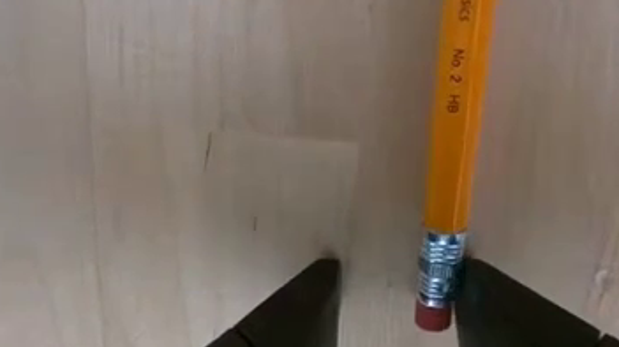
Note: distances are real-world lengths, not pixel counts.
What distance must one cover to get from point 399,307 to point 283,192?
1.16 inches

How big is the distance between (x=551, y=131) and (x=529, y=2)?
2.0cm

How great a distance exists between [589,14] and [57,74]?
0.081 metres

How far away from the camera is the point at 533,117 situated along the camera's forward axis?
0.290ft

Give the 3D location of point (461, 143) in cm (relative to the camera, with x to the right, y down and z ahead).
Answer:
(2.3, -0.4, 8.5)

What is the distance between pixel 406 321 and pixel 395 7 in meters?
0.054

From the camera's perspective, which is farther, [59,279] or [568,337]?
[59,279]

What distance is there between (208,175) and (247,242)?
0.044 ft

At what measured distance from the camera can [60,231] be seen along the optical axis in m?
0.099

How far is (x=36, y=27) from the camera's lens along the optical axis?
0.088 m

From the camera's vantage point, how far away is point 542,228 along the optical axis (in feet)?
0.309

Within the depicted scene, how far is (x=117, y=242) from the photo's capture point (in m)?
0.099

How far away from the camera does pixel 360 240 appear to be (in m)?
0.097

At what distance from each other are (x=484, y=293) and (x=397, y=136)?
0.028 metres

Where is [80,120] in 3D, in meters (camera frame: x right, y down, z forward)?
(-0.036, -0.008, 0.092)

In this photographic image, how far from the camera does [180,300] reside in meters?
0.102

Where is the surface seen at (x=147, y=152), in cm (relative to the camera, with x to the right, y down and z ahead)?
(-2.6, -0.3, 9.4)

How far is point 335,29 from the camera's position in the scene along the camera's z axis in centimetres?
8.6

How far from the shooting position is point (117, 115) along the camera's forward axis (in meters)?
0.092
